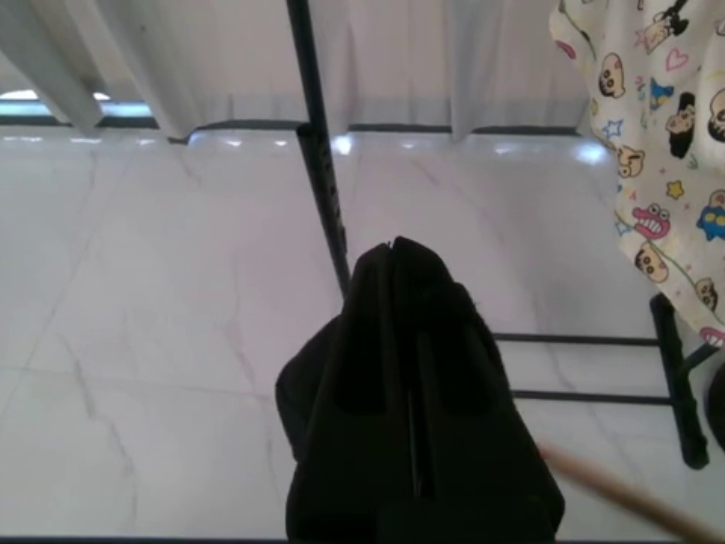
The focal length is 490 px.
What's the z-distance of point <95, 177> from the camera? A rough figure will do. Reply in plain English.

Around 1.5 m.

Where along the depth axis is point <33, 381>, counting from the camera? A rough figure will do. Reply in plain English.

Roughly 1.2 m.

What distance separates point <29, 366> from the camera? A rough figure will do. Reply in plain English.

Looks like 1.2 m.

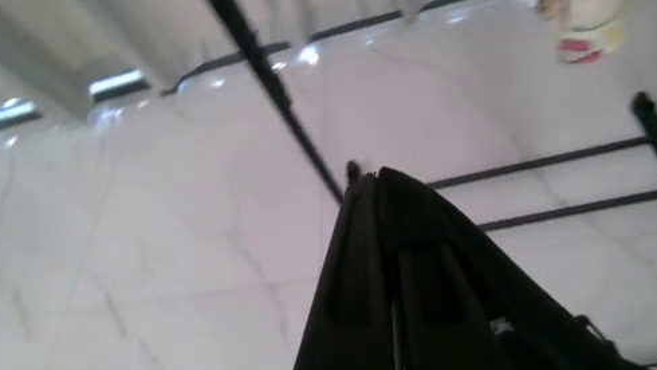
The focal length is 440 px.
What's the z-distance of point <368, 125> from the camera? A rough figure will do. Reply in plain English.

Around 1.2 m.

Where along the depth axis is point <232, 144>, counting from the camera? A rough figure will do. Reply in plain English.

Roughly 1.4 m.

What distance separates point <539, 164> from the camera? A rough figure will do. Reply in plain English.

Looks like 1.0 m.

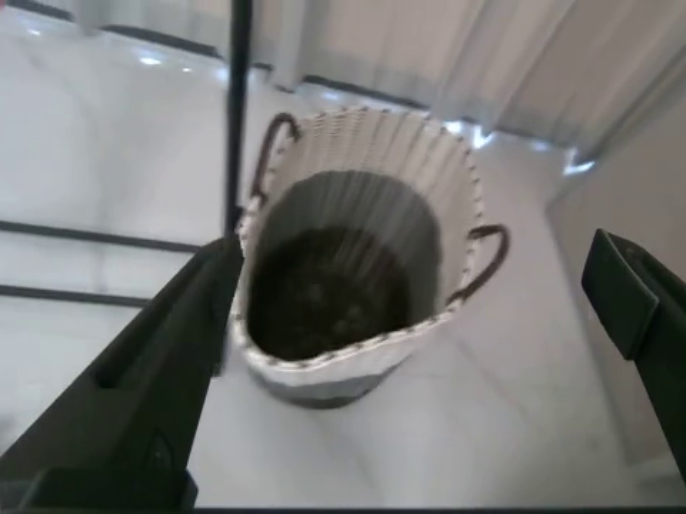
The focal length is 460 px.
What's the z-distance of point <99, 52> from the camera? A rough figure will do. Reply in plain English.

Around 1.3 m.

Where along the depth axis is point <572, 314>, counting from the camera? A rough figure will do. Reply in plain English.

Roughly 1.2 m.

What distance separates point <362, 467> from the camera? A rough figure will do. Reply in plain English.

Looks like 0.9 m.

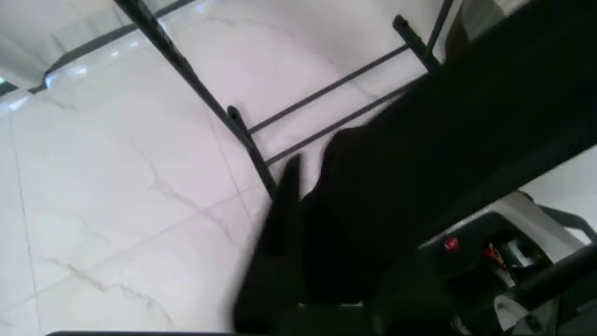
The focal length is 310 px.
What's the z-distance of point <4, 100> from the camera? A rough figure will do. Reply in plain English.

Around 1.2 m.

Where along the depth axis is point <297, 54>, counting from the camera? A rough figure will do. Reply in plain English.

Roughly 1.2 m.

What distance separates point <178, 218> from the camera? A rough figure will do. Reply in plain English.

Looks like 1.0 m.

